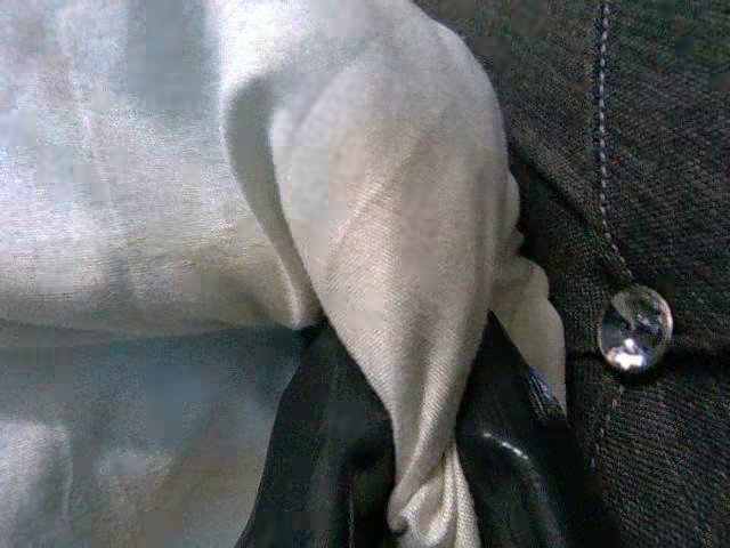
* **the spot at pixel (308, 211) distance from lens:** 60 millimeters
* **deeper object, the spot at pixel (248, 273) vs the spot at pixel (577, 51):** the spot at pixel (577, 51)
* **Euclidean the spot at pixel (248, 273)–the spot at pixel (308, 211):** 14 millimeters
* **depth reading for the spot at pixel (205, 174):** 65 millimeters
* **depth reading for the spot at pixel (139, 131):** 66 millimeters
